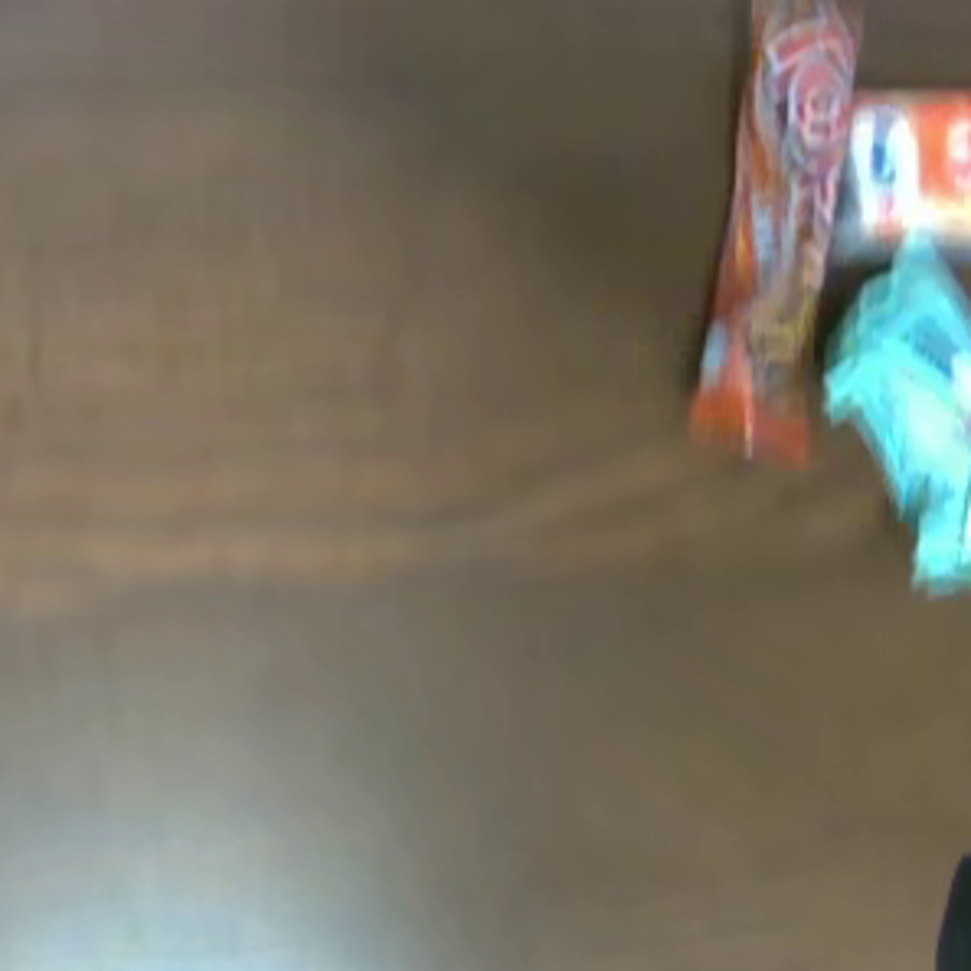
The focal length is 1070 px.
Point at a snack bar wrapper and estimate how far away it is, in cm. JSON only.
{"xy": [753, 397], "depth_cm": 38.5}
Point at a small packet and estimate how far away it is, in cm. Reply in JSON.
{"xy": [926, 390], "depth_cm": 36.9}
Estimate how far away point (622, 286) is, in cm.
41.0
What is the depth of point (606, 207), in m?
0.412
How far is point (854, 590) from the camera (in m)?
0.401
